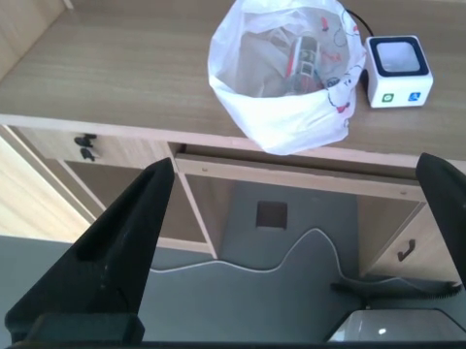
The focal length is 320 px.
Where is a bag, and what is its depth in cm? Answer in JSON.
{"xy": [283, 79], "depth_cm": 51.9}
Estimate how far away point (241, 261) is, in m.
1.055
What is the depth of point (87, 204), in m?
0.799
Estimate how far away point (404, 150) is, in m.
0.475
